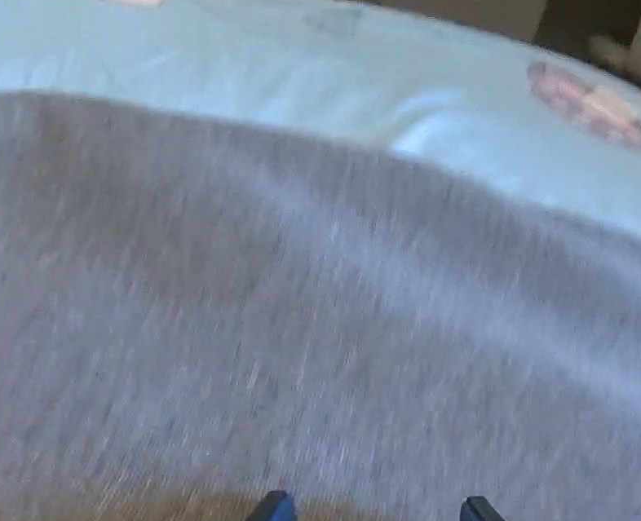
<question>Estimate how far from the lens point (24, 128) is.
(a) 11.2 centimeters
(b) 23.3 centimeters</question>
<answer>b</answer>
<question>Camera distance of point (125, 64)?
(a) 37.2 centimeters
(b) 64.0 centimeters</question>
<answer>a</answer>
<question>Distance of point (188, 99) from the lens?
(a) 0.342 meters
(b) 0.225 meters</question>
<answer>a</answer>
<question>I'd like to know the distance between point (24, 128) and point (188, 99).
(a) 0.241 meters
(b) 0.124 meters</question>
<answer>b</answer>
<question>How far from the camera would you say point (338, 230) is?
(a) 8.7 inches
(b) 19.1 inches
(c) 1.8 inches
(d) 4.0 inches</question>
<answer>a</answer>
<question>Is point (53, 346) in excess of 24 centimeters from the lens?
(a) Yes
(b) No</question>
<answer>b</answer>
